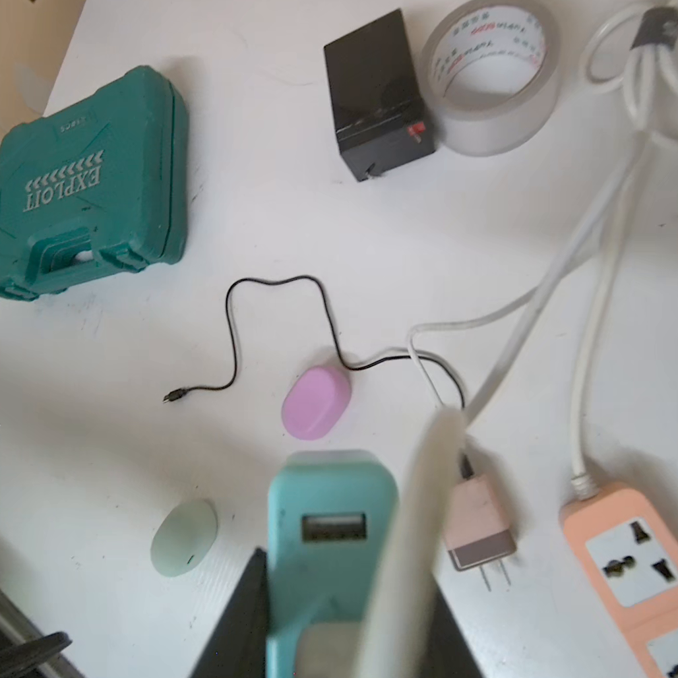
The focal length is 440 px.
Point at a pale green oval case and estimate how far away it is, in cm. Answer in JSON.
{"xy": [183, 537], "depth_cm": 38.1}
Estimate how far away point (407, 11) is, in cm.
40.3
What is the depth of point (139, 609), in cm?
39.1
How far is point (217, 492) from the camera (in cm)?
38.3
